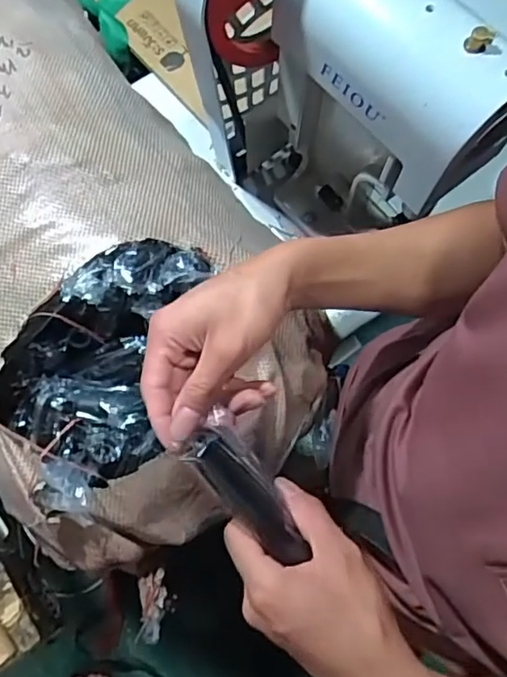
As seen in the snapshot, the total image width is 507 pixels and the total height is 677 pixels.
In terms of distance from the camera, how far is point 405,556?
43.6cm

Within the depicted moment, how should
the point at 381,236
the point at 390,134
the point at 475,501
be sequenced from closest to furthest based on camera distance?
the point at 475,501
the point at 381,236
the point at 390,134

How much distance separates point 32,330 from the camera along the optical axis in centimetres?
54.7

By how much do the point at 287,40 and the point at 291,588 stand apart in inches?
19.81

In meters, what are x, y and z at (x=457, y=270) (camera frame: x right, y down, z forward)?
(0.162, -0.056, 0.468)

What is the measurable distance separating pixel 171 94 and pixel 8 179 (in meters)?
0.402

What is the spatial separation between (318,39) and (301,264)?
9.85 inches

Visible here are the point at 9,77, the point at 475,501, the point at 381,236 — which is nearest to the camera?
the point at 475,501

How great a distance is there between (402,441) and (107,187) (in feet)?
1.216

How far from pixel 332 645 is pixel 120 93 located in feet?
1.913

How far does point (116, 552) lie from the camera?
57.0 centimetres

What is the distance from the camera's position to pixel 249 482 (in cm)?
39.4

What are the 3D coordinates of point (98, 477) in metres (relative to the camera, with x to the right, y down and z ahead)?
(-0.147, 0.129, 0.539)

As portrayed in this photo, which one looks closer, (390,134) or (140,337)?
(390,134)

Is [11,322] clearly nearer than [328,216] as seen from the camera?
Yes

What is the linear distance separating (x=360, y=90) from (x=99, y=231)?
28.3cm

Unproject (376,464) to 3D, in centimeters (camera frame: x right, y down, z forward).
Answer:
(9.9, 10.1, 48.5)

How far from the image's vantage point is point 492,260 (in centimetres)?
47.2

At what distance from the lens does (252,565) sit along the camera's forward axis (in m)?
0.374

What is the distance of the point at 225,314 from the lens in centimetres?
37.6

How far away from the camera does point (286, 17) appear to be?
21.33 inches

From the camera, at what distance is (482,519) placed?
35.1cm

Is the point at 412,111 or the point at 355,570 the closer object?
the point at 355,570
